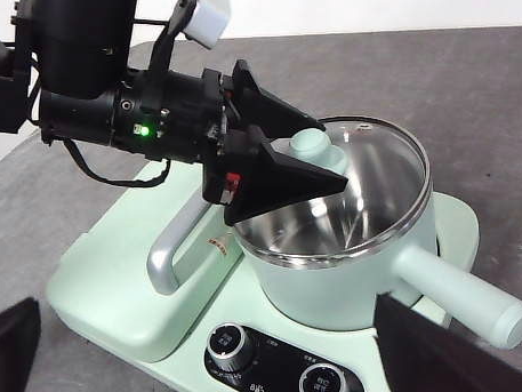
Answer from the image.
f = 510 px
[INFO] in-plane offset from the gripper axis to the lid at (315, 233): Right 90 millimetres, then down 117 millimetres.
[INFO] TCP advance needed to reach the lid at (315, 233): 281 millimetres.
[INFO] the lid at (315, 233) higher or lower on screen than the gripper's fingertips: Higher.
